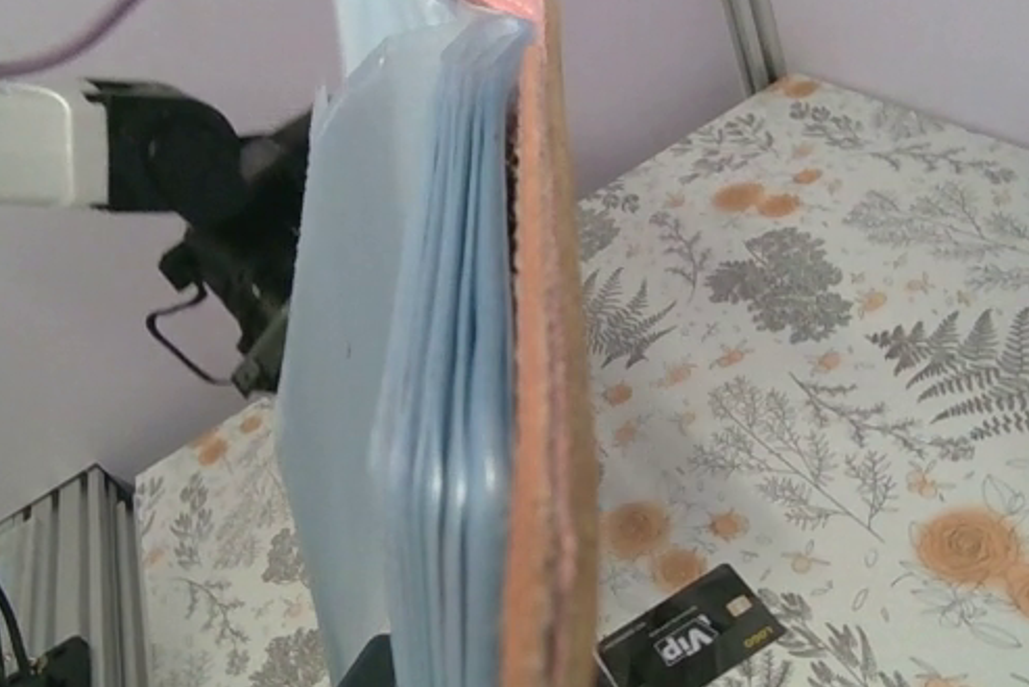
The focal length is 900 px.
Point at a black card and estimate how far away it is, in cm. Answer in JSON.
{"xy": [689, 640], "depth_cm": 45.8}
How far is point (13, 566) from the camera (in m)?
0.758
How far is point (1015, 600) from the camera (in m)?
0.406
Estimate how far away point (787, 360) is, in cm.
57.1
